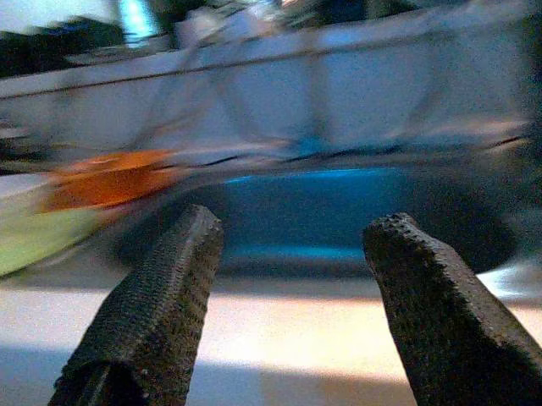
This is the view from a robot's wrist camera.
Measured from the camera, the closer of the point at (x=253, y=167) and the point at (x=527, y=287) is the point at (x=527, y=287).
Relative to the camera, the point at (x=37, y=309) sits at a depth of 268 millimetres.
As for the point at (x=323, y=104) and the point at (x=248, y=349), the farther away is the point at (x=323, y=104).
From the lens, the point at (x=407, y=227) is about 88 millimetres away.
The range from the camera to the point at (x=453, y=288) is 64 millimetres.
The point at (x=407, y=227) and the point at (x=253, y=167) are 593 millimetres apart.
